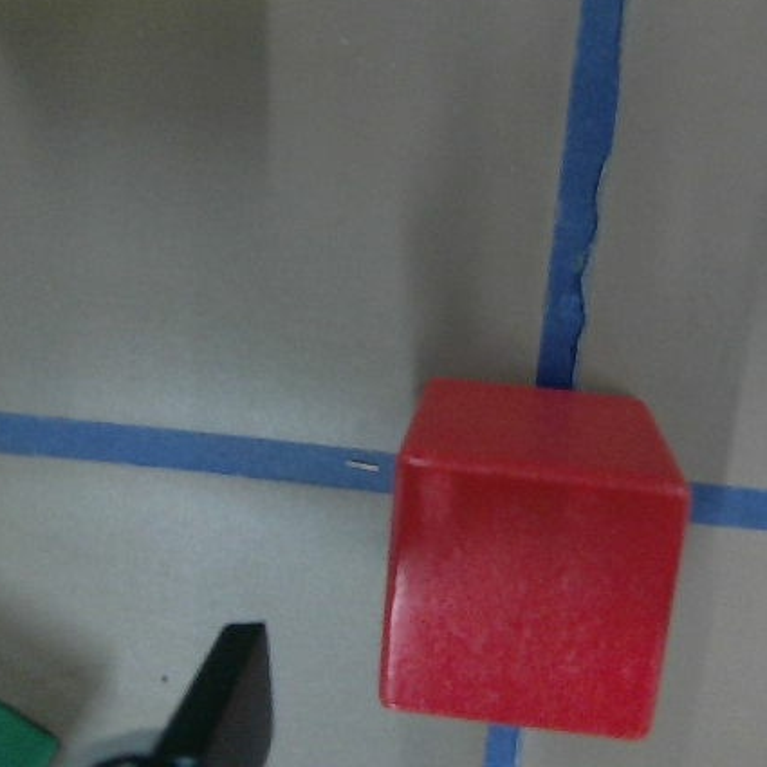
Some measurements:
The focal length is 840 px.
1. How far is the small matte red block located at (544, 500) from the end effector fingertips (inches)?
1.4 in
